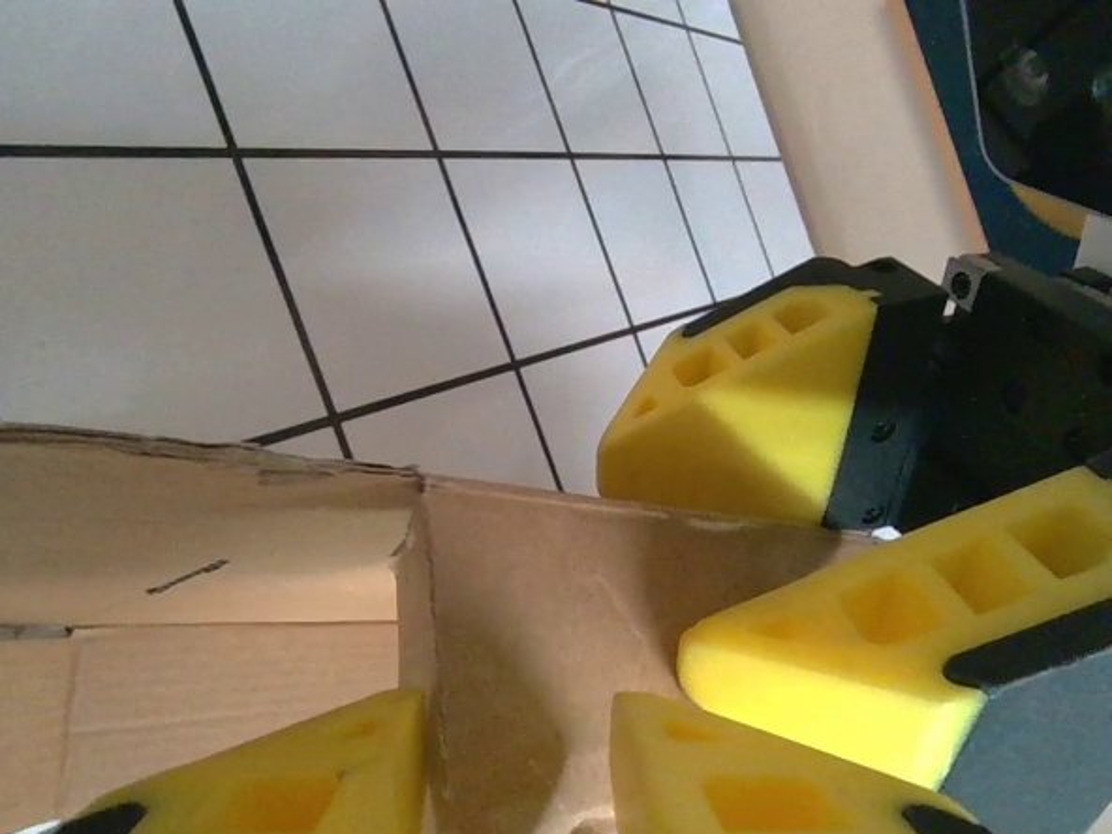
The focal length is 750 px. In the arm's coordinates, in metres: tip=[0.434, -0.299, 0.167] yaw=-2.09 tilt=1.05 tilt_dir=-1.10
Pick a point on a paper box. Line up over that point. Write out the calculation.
Paper box: at (530, 602)
Going straight down, the gripper lands at: (503, 725)
Error right in the image ~ 0.005 m
Error up in the image ~ 0.017 m
Image right, in the arm's axes = (cos(yaw), sin(yaw)) = (cos(-2.09), sin(-2.09)) = (-0.496, -0.868)
Image up, in the arm's axes = (-sin(yaw), cos(yaw)) = (0.868, -0.496)
Move = error right * image right + error up * image up = 0.005 * (-0.496, -0.868) + 0.017 * (0.868, -0.496) = (0.012, -0.013) m
New position = tip + move = (0.434, -0.299) + (0.012, -0.013) = (0.446, -0.312) m
Length of the move = sqrt(0.012**2 + (-0.013)**2) = 0.018 m
Lined up already (within 0.02 m)? 0.018 < 0.02, so yes
